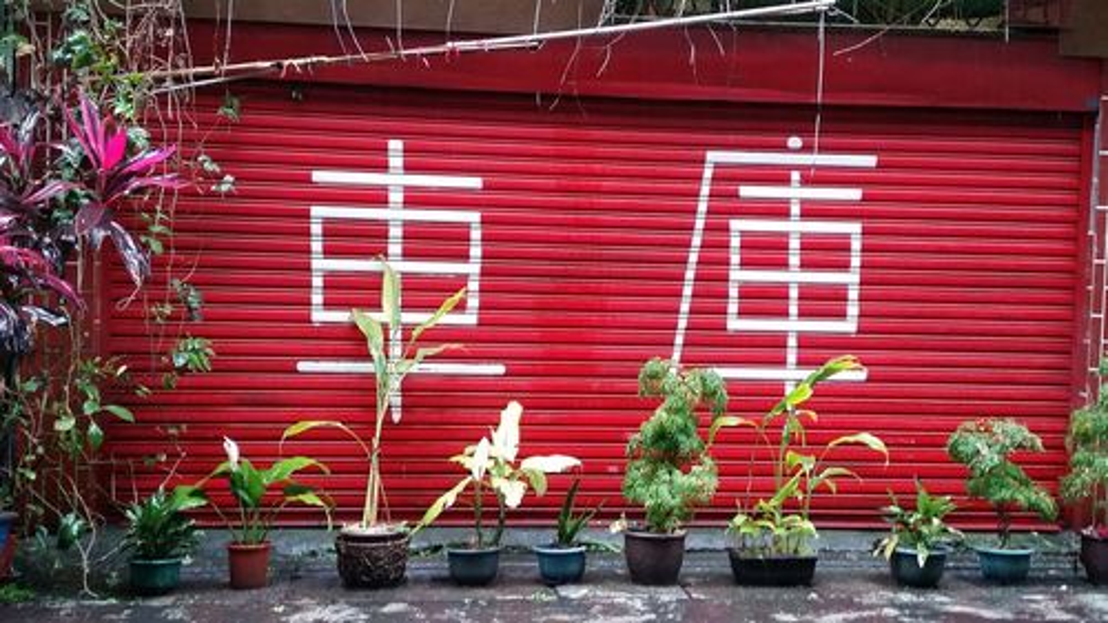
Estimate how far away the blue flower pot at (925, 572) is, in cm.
645.3
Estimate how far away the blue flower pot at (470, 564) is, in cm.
632.8
